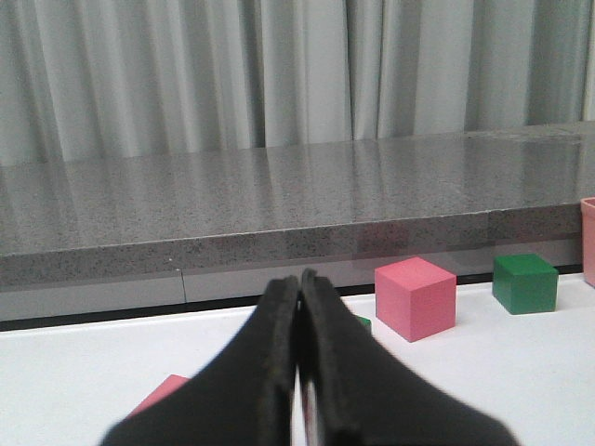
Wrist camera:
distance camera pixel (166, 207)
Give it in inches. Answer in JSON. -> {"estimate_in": 26.2}
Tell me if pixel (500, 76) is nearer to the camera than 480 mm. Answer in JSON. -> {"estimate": false}
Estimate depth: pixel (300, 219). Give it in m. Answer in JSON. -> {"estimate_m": 0.568}
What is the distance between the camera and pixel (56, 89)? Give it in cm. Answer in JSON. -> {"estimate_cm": 106.5}
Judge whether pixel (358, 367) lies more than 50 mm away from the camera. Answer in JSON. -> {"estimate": true}
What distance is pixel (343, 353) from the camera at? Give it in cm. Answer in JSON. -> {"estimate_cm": 7.8}
